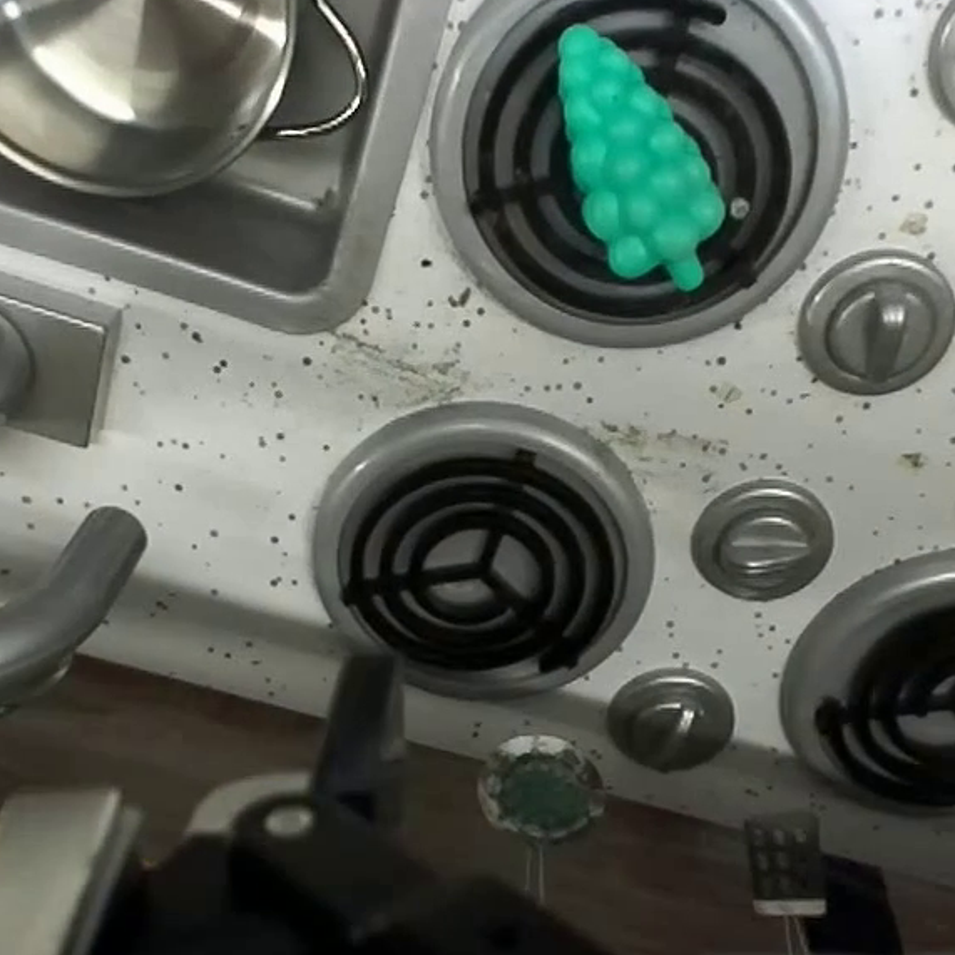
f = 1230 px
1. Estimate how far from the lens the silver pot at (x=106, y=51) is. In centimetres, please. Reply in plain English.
From the lens, the silver pot at (x=106, y=51) is about 42.5 cm away.
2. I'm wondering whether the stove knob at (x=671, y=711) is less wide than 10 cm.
yes
